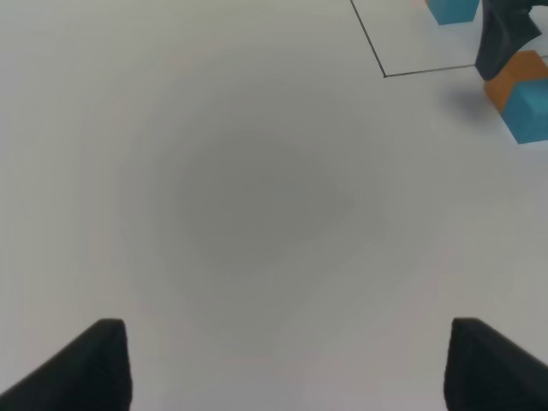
* **the surface at [424, 330] depth:** 357 millimetres
* **dist the surface at [236, 42] to the surface at [362, 376]:** 363 millimetres
* **depth to the surface at [366, 165]:** 446 millimetres
* **far object the surface at [362, 376] vs the surface at [236, 42]:** The surface at [236, 42]
